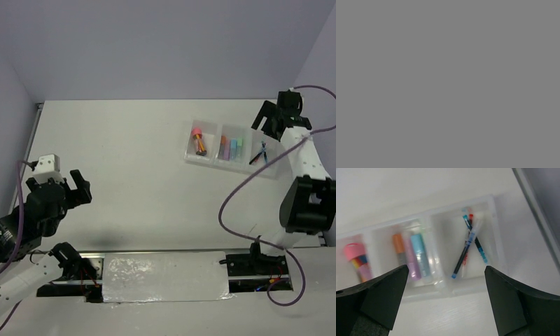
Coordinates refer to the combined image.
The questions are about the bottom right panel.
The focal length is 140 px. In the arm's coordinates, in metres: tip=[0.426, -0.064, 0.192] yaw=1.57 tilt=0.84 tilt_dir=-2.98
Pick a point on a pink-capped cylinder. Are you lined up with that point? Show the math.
Pink-capped cylinder: at (357, 257)
Where the gripper would land if it went straight down: (461, 256)
Offset right in the image ≈ -0.241 m
Offset up in the image ≈ -0.004 m
Image right, in the arm's axes = (cos(yaw), sin(yaw)) = (cos(1.57), sin(1.57)) = (0.001, 1.000)
Image up, in the arm's axes = (-sin(yaw), cos(yaw)) = (-1.000, 0.001)
Move = offset right * image right + offset up * image up = -0.241 * (0.001, 1.000) + (-0.004) * (-1.000, 0.001) = (0.004, -0.241) m
New position = tip + move = (0.426, -0.064) + (0.004, -0.241) = (0.430, -0.305) m
Distance to move = sqrt(0.004^2 + (-0.241)^2) = 0.241 m
Lined up (within 0.02 m)? 0.241 >= 0.02, so no
